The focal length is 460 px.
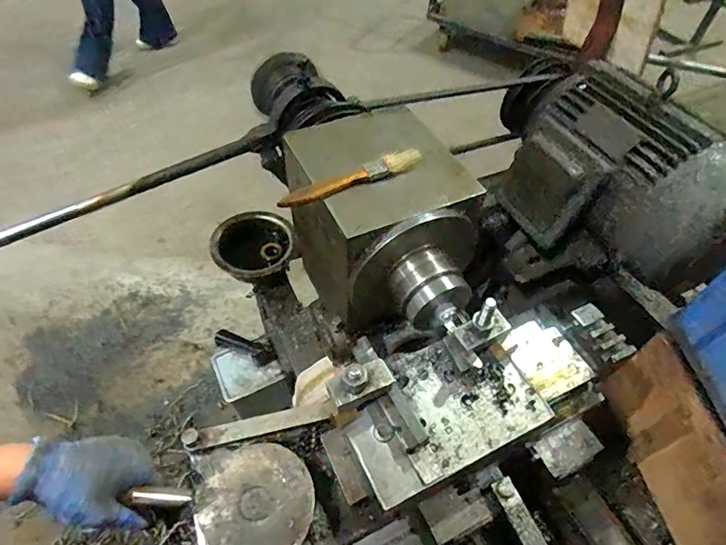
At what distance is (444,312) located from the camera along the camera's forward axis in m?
0.451

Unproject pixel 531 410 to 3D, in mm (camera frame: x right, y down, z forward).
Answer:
(153, 125, 421)

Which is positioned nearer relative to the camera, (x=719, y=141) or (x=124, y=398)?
(x=719, y=141)

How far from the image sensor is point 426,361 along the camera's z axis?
446 millimetres

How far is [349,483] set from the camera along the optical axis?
1.376ft

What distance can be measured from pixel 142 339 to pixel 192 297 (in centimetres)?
21.3

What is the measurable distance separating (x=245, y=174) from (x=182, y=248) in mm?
399

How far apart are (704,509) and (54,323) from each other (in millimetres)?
1728

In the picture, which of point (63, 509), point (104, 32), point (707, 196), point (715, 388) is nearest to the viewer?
point (63, 509)

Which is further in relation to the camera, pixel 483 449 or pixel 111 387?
pixel 111 387

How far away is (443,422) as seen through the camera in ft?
1.353

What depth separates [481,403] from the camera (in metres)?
0.424

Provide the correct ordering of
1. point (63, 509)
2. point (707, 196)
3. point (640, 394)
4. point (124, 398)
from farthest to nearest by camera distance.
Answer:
point (124, 398)
point (640, 394)
point (707, 196)
point (63, 509)

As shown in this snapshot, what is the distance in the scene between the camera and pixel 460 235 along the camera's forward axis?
23.01 inches

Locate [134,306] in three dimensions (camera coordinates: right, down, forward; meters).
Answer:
(-0.810, 0.121, 1.636)

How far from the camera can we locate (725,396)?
441mm

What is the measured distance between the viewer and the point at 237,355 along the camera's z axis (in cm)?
72.8

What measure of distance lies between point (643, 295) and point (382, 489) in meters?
0.522

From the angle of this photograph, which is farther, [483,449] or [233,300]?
[233,300]

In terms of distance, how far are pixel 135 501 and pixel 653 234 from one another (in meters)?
0.626

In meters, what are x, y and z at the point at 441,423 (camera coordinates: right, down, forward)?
(0.070, 0.135, 0.412)

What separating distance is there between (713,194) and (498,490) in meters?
0.399

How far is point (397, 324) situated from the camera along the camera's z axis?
0.581 meters
